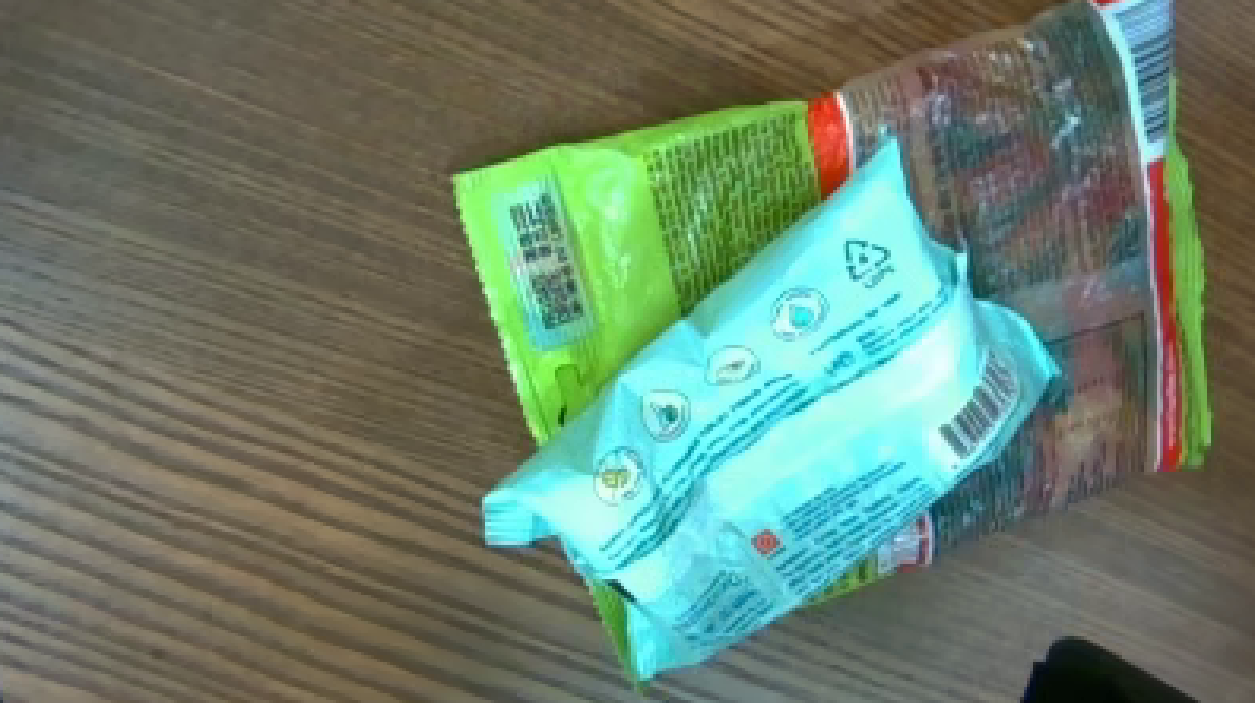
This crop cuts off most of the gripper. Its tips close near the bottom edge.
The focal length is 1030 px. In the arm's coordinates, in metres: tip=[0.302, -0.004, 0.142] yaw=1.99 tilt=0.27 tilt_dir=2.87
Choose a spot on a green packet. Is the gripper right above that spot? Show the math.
Green packet: pixel (613, 223)
Spot straight below the gripper: (404, 315)
Offset right in the picture ≈ 0.047 m
Offset up in the picture ≈ 0.023 m
Picture right, in the arm's axes = (cos(yaw), sin(yaw)) = (cos(1.99), sin(1.99)) = (-0.407, 0.913)
Picture up, in the arm's axes = (-sin(yaw), cos(yaw)) = (-0.913, -0.407)
Move = offset right · picture right + offset up · picture up = 0.047 · (-0.407, 0.913) + 0.023 · (-0.913, -0.407) = (-0.040, 0.034) m
Goal = tip + move = (0.302, -0.004) + (-0.040, 0.034) = (0.262, 0.030) m
Length of the move = √((-0.040)² + 0.034²) = 0.052 m
Lined up (within 0.02 m)? 0.052 ≥ 0.02, so no
